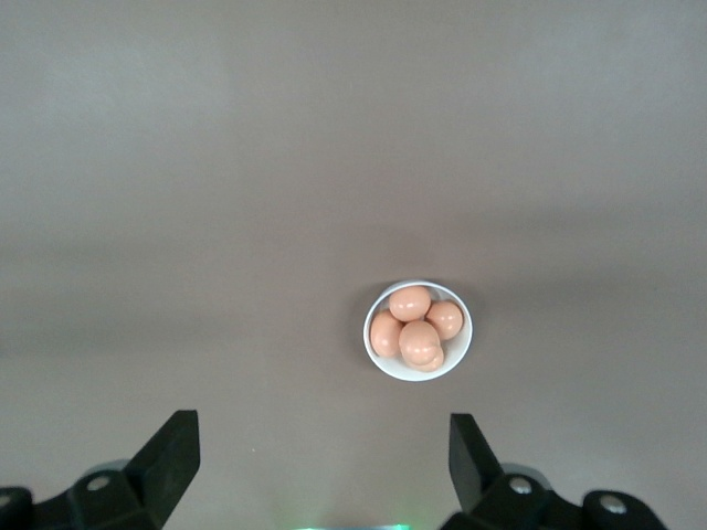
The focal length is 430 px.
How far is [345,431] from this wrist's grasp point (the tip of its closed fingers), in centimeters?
42.7

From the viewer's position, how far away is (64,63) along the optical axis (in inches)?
16.98

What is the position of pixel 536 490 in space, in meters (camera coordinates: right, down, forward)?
(0.043, 0.054, 0.102)

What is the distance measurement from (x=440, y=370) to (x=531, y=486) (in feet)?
1.28

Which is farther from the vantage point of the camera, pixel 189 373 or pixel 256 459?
pixel 256 459

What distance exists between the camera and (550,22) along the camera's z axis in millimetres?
421

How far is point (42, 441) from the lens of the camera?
565 millimetres

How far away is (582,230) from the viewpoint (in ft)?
1.58

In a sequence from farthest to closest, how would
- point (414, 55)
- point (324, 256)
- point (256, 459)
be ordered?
point (256, 459) > point (324, 256) > point (414, 55)

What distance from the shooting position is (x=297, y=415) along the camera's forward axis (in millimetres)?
554

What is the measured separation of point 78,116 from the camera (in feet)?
1.46

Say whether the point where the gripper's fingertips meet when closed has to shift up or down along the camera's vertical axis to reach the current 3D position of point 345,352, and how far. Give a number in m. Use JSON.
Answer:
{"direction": "down", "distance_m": 0.046}

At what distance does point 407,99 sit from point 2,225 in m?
0.47

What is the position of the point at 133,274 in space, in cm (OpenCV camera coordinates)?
(-26.1, 0.9, 49.7)

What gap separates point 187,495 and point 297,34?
0.60 metres

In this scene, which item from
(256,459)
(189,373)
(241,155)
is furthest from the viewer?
(256,459)

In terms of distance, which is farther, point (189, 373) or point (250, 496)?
point (250, 496)

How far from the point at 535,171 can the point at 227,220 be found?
1.127 feet

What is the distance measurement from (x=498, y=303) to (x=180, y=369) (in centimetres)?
40.0

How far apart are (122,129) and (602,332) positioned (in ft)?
1.97

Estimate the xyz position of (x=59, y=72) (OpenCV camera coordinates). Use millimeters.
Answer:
(-304, -199, 434)

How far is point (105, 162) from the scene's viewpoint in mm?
460

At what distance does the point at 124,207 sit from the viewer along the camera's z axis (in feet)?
1.56

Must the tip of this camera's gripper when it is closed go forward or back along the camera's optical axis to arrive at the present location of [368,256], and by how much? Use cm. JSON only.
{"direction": "forward", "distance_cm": 32.7}

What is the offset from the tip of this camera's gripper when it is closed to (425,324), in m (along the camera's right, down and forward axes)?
(0.084, 0.001, 0.287)

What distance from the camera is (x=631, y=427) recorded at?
1.830 feet
